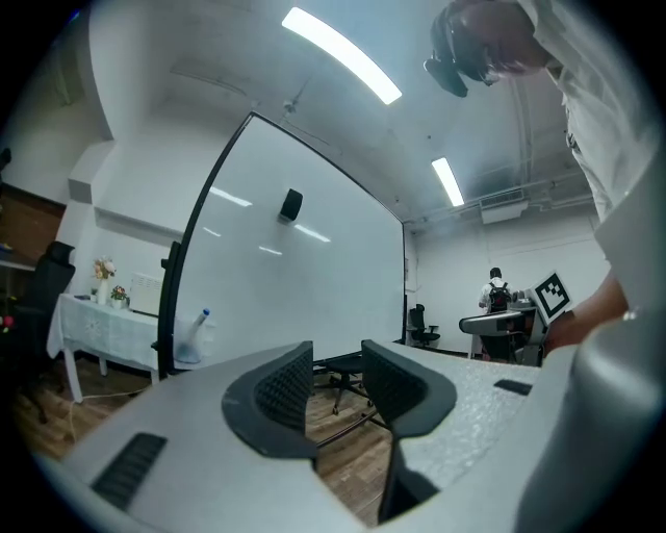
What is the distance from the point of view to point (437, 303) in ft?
10.94

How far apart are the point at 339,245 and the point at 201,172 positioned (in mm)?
1830

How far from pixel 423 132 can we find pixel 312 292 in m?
2.69

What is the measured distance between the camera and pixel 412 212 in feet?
11.06

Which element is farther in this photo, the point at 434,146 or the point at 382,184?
the point at 382,184

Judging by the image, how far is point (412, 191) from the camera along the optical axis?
2908 millimetres

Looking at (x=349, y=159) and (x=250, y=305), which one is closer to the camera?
(x=250, y=305)

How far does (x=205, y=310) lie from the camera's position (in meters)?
0.28

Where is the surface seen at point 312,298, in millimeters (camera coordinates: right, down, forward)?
(-80, 122, 556)

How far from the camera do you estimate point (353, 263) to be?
73.4 cm

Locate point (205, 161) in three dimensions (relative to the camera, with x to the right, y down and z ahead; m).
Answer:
(-1.452, -1.155, 1.284)

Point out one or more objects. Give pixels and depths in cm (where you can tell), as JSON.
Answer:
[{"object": "person", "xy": [498, 293]}, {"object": "whiteboard", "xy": [303, 272], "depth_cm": 54.2}, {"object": "office chair", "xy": [343, 370], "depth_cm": 133.2}, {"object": "spray bottle", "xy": [188, 352]}, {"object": "cloth-covered table", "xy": [105, 324]}]

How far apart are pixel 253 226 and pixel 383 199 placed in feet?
10.13

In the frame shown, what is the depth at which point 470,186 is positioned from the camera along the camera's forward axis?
2411mm

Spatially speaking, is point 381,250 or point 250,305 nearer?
point 250,305

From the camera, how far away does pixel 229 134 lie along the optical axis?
1437 mm

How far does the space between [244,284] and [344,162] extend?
252.1 cm

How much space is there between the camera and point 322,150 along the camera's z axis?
6.694ft
